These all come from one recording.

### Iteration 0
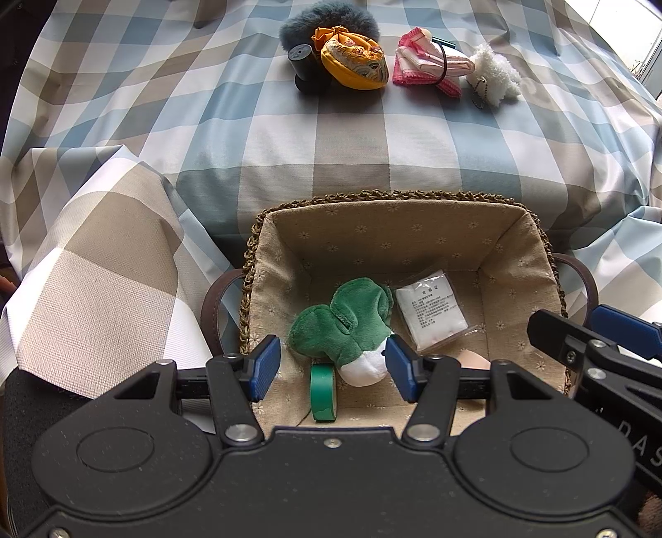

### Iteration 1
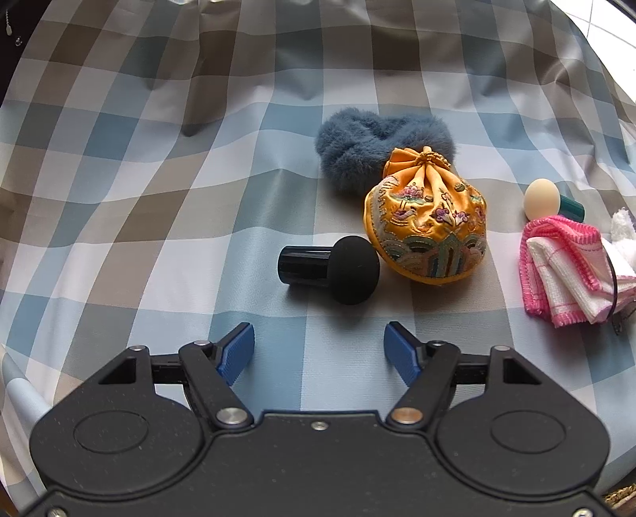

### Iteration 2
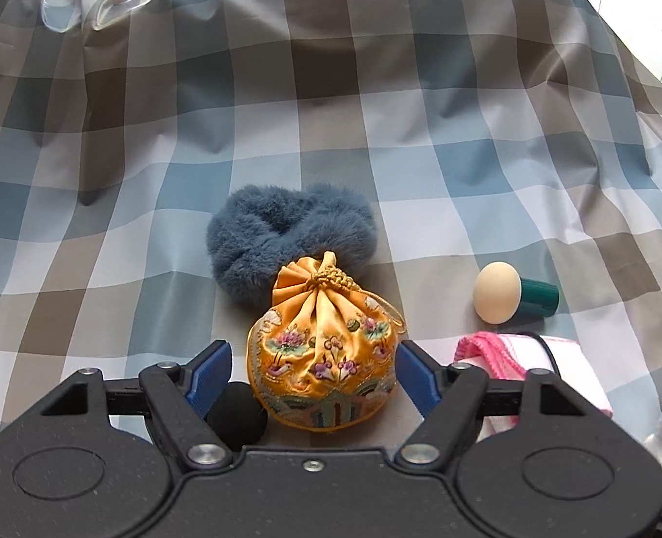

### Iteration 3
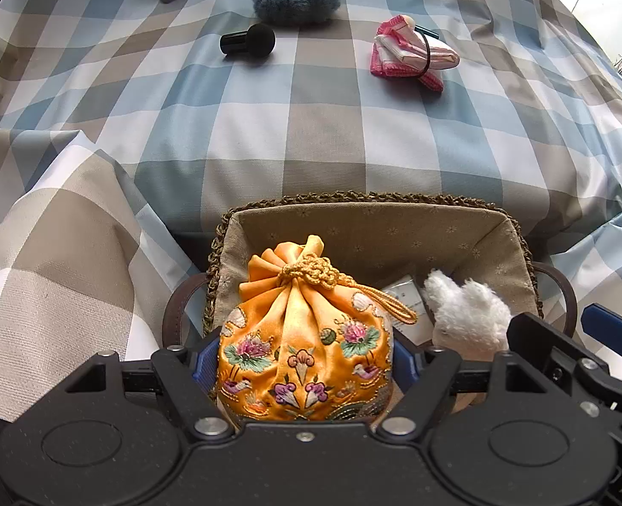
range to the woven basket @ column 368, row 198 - 0.222 m
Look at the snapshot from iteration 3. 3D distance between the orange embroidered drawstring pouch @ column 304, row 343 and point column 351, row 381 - 0.021 m
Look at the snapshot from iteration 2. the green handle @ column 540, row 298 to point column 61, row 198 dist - 0.443 m
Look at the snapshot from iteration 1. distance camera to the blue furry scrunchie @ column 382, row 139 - 0.208 m
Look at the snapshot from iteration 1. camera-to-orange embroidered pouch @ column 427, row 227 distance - 0.145 m
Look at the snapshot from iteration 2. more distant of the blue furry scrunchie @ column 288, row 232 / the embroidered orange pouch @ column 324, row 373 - The blue furry scrunchie
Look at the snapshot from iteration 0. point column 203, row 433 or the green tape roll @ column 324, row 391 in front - Point column 203, row 433
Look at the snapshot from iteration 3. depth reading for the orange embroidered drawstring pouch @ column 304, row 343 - 0.104 m
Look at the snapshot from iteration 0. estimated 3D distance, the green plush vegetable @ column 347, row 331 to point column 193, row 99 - 0.300 m
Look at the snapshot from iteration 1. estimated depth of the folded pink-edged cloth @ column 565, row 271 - 0.129 m
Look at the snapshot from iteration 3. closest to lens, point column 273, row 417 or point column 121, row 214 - Point column 273, row 417
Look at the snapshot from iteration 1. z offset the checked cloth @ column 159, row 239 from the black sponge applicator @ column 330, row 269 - 0.063 m
